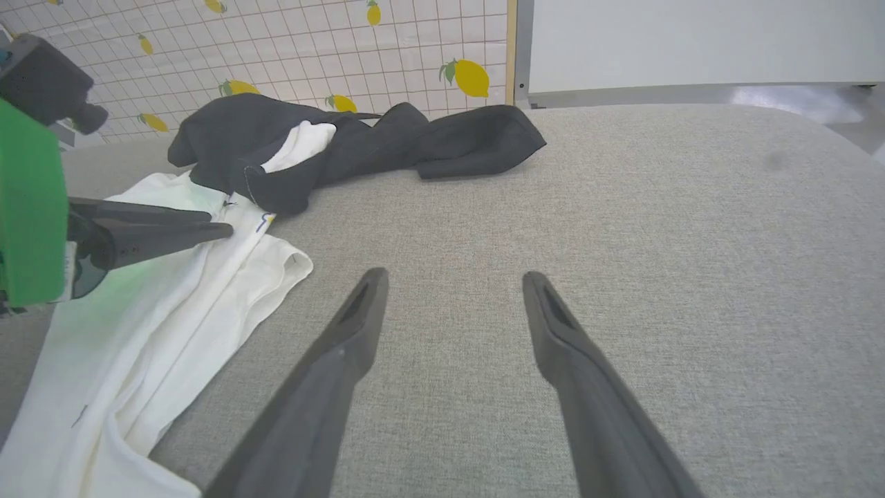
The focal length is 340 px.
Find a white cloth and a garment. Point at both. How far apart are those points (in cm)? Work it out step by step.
White cloth: pixel (142, 339), depth ≈ 19.7 cm
Garment: pixel (474, 142), depth ≈ 28.1 cm
Difference in the image plane ≈ 25.0 cm
Depth difference = 28.1 - 19.7 = 8.4 cm
Distance = sqrt(difference in the image plane^2 + depth difference^2) = sqrt(25.0^2 + 8.4^2) = 26.4 cm
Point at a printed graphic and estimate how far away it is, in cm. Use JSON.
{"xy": [336, 99], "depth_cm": 83.4}
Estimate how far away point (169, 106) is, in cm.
88.4
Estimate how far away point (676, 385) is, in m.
0.166
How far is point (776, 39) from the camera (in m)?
0.785
